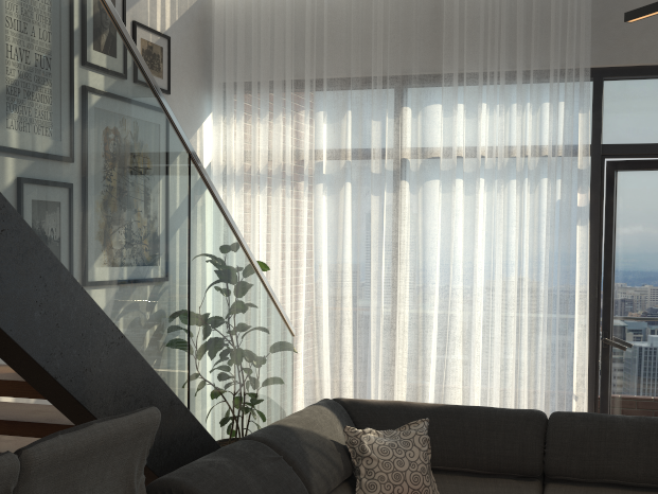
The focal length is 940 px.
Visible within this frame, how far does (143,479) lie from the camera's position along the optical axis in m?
2.67

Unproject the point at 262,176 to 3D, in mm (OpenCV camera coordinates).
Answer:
(-410, -432, 5841)

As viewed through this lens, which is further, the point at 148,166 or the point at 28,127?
the point at 148,166

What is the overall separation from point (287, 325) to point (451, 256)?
1635mm

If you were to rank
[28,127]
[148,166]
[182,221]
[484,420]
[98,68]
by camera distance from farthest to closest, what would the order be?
[484,420] → [182,221] → [148,166] → [98,68] → [28,127]

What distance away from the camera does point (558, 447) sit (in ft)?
12.2

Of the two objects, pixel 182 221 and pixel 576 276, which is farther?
pixel 576 276

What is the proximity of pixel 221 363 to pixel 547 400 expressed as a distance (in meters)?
2.48

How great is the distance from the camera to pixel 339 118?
5.70 m

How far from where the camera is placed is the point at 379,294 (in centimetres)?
560

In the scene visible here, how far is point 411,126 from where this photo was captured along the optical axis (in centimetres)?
558

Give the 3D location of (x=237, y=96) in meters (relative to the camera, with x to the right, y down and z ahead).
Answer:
(-0.56, -0.92, 5.89)

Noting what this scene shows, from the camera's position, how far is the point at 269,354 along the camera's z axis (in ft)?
13.1

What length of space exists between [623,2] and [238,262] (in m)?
3.00

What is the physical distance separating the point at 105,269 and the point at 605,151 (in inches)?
141

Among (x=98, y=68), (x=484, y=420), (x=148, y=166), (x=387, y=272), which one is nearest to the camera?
(x=98, y=68)

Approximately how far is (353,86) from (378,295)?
125cm

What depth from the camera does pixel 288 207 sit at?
5767 mm

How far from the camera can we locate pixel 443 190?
217 inches

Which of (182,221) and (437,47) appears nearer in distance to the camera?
(182,221)

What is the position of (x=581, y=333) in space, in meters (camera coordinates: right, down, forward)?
(1.42, 0.49, 5.24)

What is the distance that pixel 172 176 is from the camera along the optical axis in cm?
314

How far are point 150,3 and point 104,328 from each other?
315 centimetres
